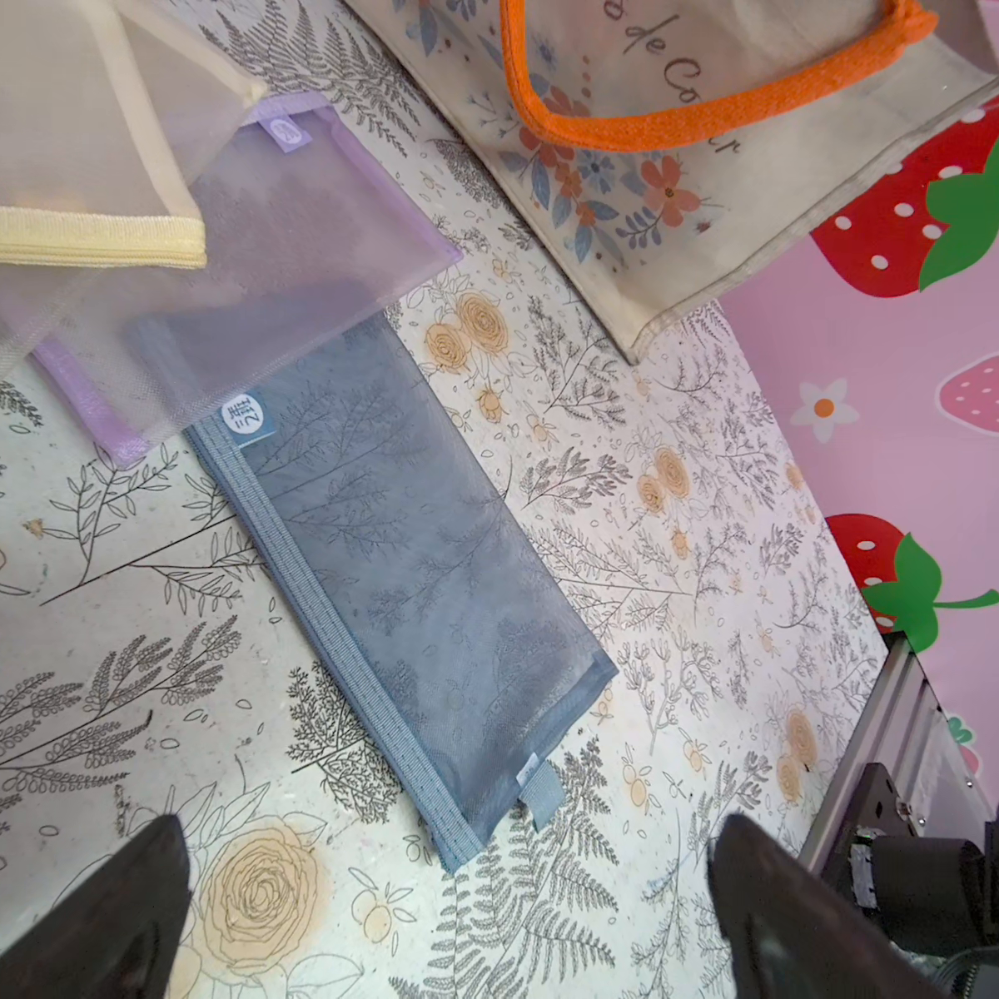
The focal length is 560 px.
Centering the claw on the round white label located at (242, 410) means moving it 8.7 cm left and 2.3 cm up.
Centering the claw on the bag located at (675, 133) means moving it 10.7 cm right and 12.2 cm up.
For the fingertips to be even with the bag located at (675, 133), the arm must advance 26.4 cm.
Moving straight along its axis, the tool tip reaches the level of the round white label located at (242, 410) after 15.6 cm.
